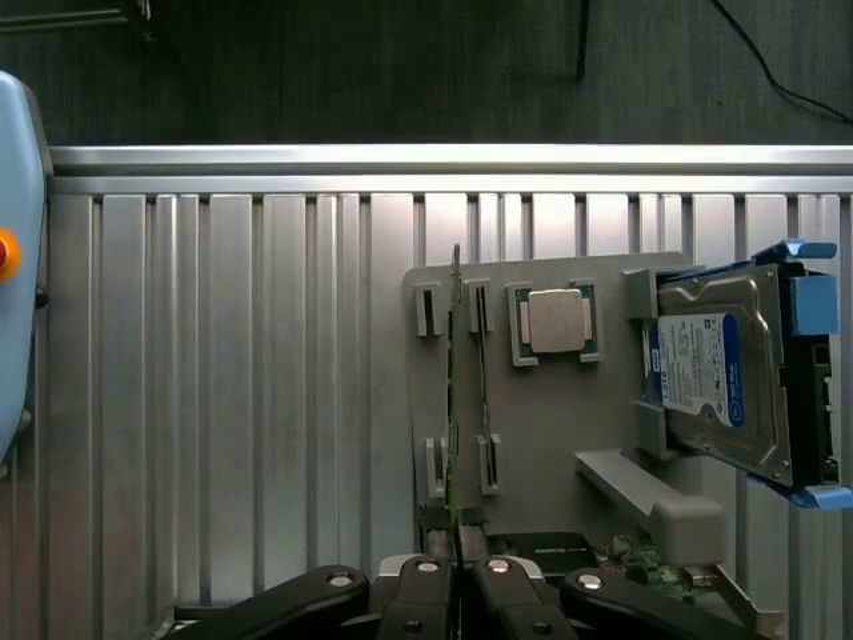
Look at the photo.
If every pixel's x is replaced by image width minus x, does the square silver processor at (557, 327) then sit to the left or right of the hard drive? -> Right
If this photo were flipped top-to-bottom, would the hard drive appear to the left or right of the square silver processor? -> Right
